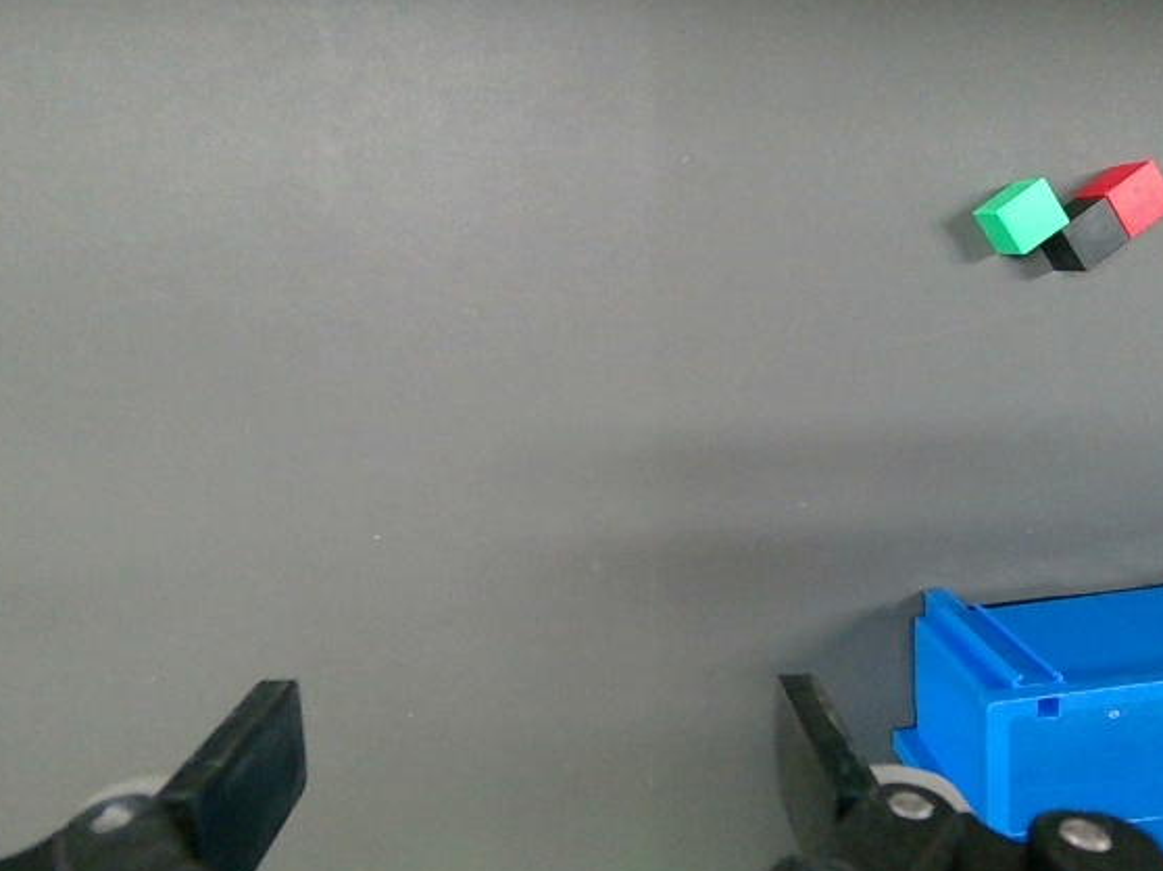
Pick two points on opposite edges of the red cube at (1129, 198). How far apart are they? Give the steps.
True size ~ 4.7 cm
Opposite edges: (1107, 169), (1150, 226)
Size in the image = sqrt((1150 - 1107)**2 + (226 - 169)**2) = 71 px
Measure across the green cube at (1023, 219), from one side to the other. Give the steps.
True size ~ 4.0 cm
Opposite edges: (1004, 190), (1039, 242)
Size in the image = sqrt((1039 - 1004)**2 + (242 - 190)**2) = 63 px
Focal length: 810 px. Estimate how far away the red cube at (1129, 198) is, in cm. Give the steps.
Depth = focal length * true size / size in the image = 810 * 4.7 / 71 = 53.6 cm
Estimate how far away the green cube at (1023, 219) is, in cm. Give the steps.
Depth = focal length * true size / size in the image = 810 * 4.0 / 63 = 51.4 cm
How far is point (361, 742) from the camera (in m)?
0.618
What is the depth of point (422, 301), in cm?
54.8
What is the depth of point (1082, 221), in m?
0.517
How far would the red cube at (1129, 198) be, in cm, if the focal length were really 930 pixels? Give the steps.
Depth = focal length * true size / size in the image = 930 * 4.7 / 71 = 61.6 cm
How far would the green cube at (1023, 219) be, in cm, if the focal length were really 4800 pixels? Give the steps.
Depth = focal length * true size / size in the image = 4800 * 4.0 / 63 = 304.8 cm
